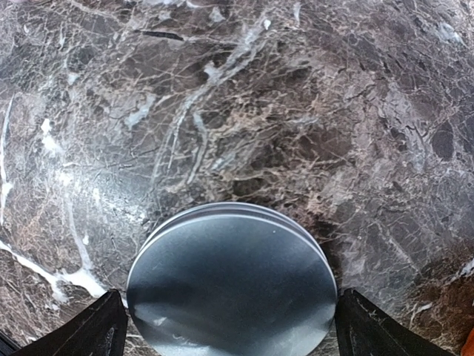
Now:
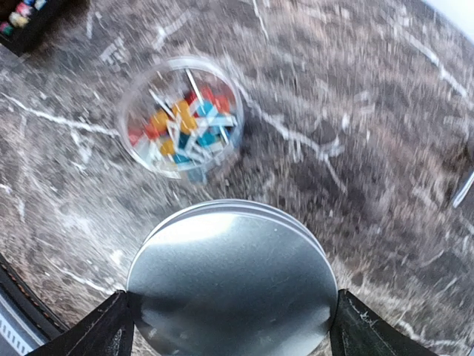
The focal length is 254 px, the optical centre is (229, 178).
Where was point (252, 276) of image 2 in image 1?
moved
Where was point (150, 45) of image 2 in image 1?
out of view
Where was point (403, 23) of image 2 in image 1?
out of view
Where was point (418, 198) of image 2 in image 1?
out of view
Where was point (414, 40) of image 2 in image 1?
out of view
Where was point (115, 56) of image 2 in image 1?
out of view
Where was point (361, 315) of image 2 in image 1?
on the gripper
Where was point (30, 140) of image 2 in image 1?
out of view
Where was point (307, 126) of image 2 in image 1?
out of view
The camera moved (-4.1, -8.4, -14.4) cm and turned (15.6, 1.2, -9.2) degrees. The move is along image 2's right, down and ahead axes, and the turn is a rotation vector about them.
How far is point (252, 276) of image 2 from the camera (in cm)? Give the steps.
In image 1: it moved, so can't triangulate
Depth ~ 8.4 cm
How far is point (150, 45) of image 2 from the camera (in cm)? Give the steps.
In image 1: out of view, so can't triangulate
Depth ~ 26.9 cm
